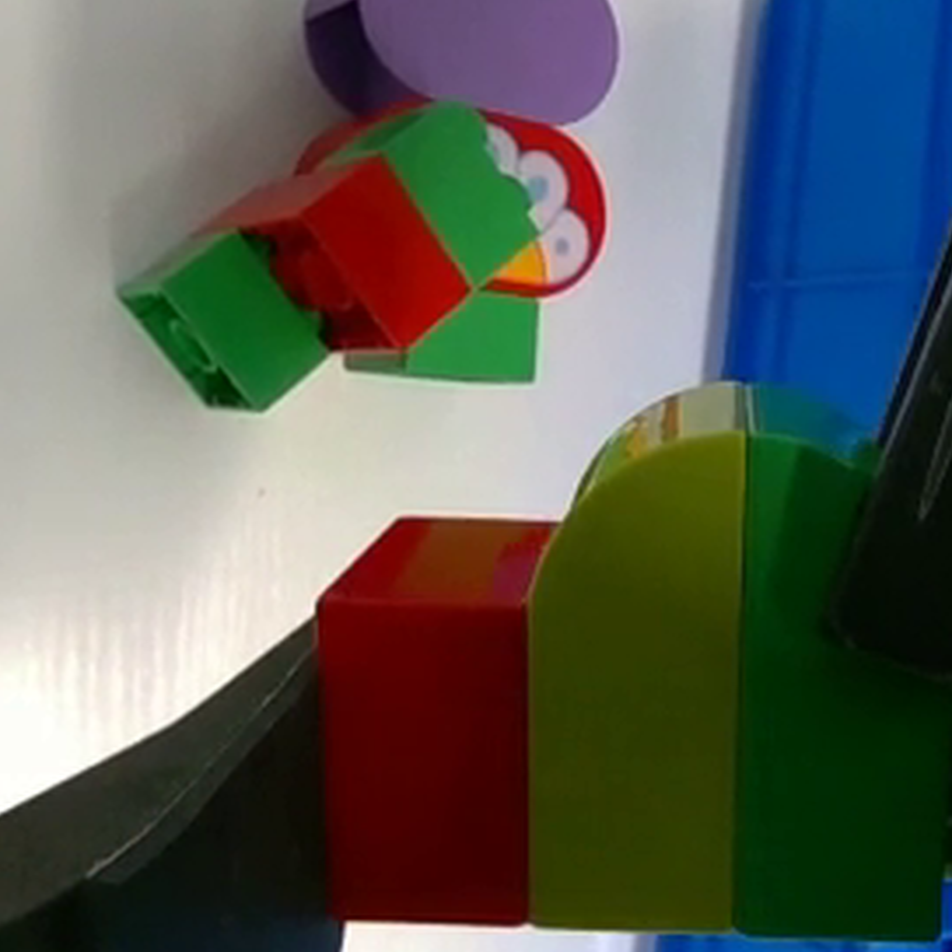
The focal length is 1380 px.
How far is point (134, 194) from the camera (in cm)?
28.2
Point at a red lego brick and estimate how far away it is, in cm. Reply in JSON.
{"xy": [425, 624], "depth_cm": 12.2}
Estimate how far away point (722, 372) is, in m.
0.378
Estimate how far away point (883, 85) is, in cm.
34.1
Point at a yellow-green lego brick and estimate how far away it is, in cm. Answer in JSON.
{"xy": [635, 603], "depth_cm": 12.0}
